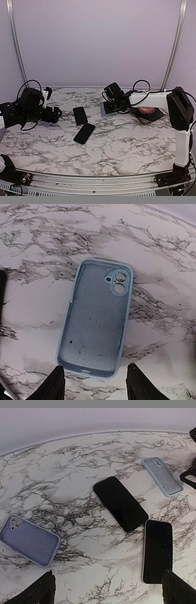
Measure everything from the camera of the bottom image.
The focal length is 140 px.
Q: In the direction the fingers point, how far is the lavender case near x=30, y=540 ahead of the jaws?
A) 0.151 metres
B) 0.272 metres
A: A
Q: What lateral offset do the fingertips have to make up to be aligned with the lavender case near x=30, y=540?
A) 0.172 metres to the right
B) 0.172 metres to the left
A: B
